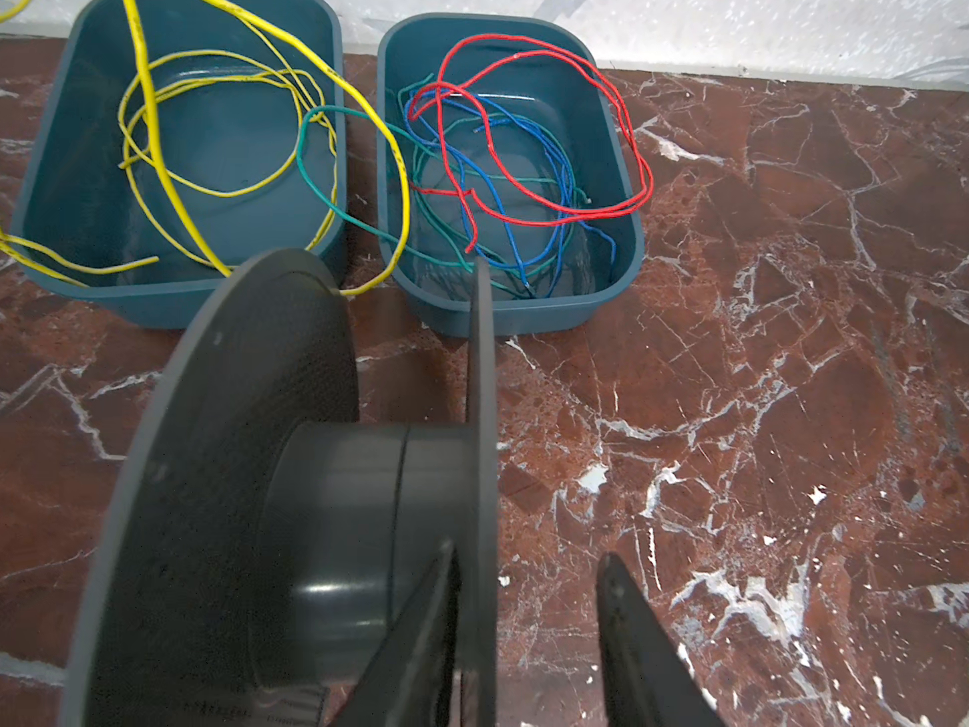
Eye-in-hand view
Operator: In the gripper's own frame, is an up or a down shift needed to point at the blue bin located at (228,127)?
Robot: up
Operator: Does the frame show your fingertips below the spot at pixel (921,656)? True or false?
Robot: false
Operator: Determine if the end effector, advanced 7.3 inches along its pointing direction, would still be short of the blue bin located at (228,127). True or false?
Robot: true
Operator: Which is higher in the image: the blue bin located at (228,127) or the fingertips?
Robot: the blue bin located at (228,127)
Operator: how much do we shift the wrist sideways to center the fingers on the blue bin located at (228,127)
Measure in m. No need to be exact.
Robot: left by 0.23
